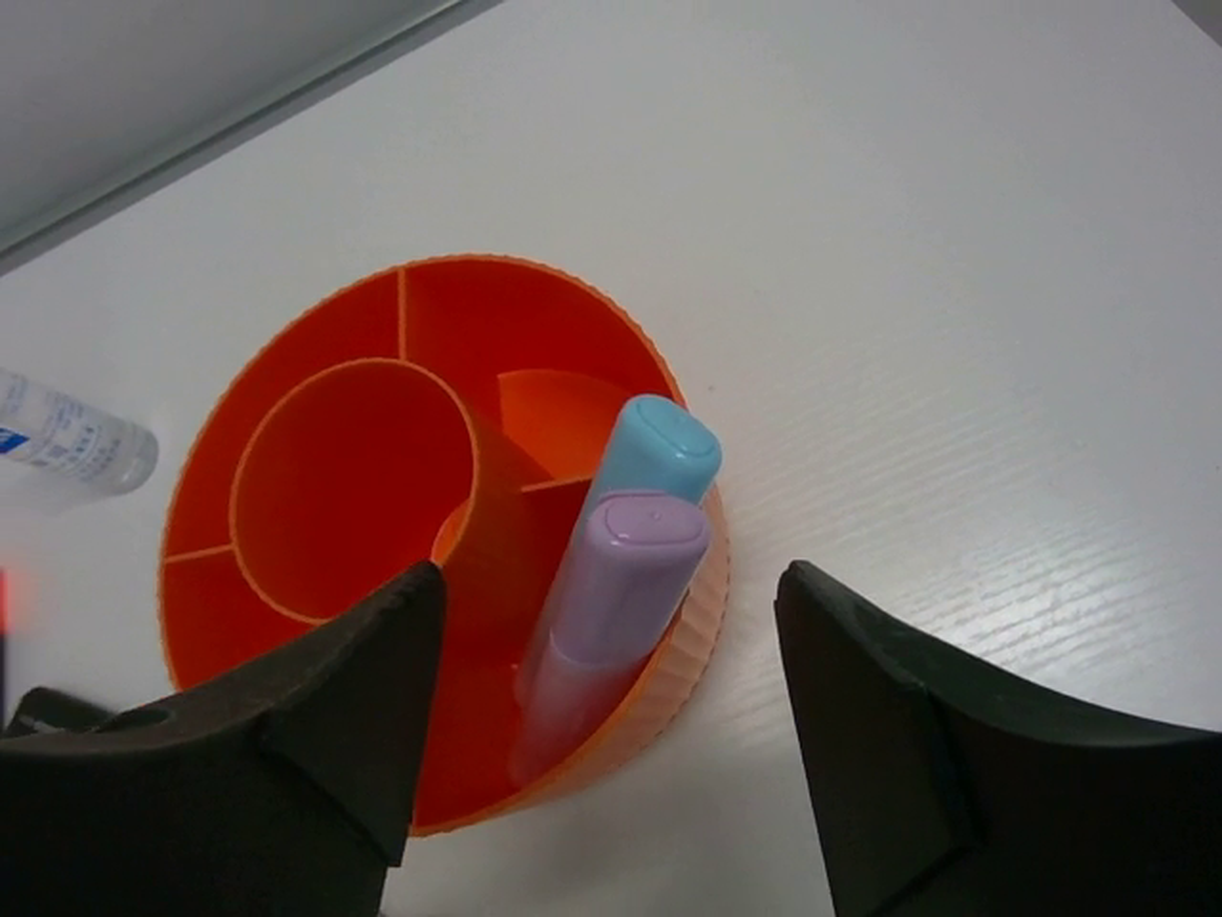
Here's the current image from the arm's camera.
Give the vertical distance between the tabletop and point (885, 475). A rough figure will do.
Its height is 0 millimeters.
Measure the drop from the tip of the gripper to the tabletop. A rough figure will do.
The tips are 111 millimeters up.
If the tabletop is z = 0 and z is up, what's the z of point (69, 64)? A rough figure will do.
Its height is 37 millimeters.
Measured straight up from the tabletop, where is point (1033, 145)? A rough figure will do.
Its height is 0 millimeters.
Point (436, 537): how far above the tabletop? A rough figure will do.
It's 32 millimeters up.
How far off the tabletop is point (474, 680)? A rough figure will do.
It's 78 millimeters up.
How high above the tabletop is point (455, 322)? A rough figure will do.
Its height is 78 millimeters.
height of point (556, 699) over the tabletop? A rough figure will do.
It's 96 millimeters up.
